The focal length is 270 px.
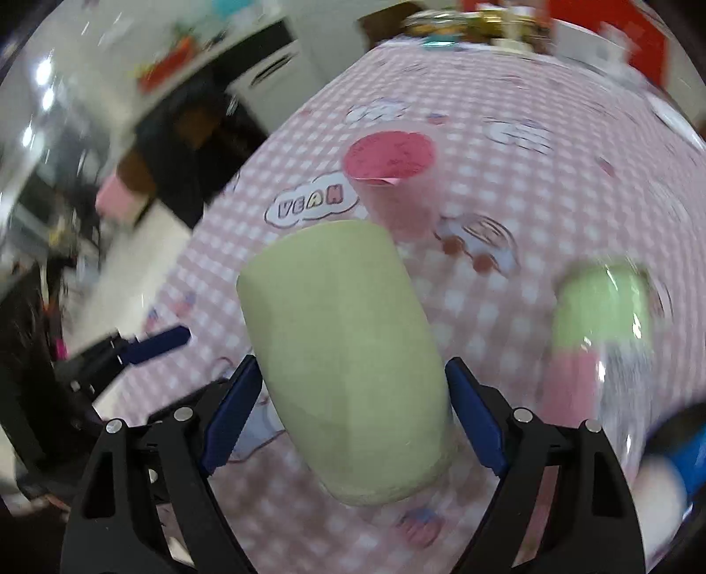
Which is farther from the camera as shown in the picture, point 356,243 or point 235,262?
point 235,262

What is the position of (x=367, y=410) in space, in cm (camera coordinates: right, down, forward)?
(0.5, 4.0, 8.3)

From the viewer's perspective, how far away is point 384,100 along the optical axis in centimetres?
29.3

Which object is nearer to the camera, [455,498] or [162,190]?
[455,498]

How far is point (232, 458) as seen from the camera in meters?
0.163

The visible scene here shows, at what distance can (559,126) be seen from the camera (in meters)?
0.200

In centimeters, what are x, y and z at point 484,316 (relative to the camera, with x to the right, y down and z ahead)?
(8.3, 1.9, 15.7)

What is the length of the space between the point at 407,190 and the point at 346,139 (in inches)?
6.76

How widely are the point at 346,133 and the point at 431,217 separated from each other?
173mm

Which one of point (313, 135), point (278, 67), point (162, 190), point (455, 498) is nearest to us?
point (455, 498)

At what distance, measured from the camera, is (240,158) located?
87.6cm

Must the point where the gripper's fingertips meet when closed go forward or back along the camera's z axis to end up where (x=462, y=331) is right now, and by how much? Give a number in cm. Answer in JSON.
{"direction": "forward", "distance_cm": 2.9}

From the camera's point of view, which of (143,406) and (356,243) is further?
(143,406)

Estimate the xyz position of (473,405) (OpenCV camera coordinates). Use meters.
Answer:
(0.042, 0.041, 0.082)

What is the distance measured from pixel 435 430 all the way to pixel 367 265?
0.066 metres

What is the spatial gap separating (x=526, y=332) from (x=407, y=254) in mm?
99

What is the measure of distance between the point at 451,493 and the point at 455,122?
325 millimetres

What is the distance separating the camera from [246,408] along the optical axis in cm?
9.3

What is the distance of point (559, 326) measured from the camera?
0.108m

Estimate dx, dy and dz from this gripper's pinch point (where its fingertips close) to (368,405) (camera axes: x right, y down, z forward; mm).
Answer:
(4, 2, -46)

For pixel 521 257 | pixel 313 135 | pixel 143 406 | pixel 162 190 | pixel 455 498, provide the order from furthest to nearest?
1. pixel 162 190
2. pixel 313 135
3. pixel 143 406
4. pixel 521 257
5. pixel 455 498

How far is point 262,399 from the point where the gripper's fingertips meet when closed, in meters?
0.093

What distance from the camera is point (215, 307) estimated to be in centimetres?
22.6

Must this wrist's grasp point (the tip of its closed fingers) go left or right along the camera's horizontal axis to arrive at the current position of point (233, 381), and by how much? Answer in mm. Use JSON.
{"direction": "left", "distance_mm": 45}

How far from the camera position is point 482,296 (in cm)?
16.3

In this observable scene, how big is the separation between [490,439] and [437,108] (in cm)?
32.5

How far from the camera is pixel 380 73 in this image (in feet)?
1.106
